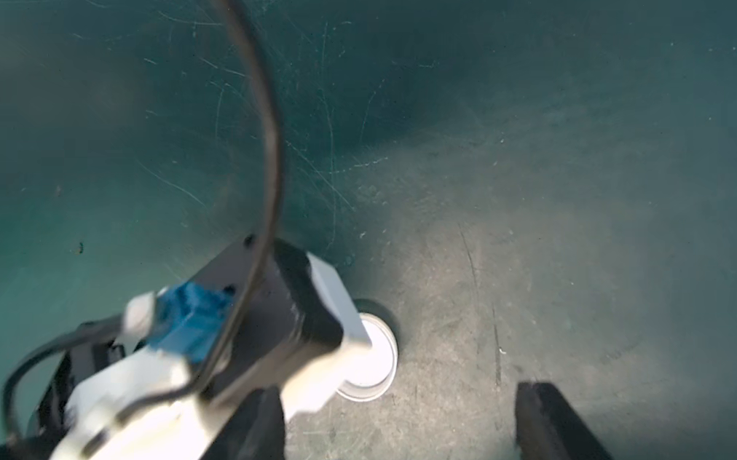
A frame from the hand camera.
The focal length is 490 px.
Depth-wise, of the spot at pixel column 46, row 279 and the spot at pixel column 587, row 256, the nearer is the spot at pixel column 587, row 256.
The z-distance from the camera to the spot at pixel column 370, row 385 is 29.4 centimeters.
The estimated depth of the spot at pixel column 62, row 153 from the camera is 31.4 centimeters.
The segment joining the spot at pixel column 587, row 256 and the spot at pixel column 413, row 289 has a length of 9.4 centimeters.
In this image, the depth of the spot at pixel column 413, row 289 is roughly 28.1 centimeters.
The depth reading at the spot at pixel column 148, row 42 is 29.2 centimeters.
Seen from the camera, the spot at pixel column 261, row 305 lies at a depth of 14.0 centimeters.
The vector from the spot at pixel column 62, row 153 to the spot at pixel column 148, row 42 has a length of 8.7 centimeters.
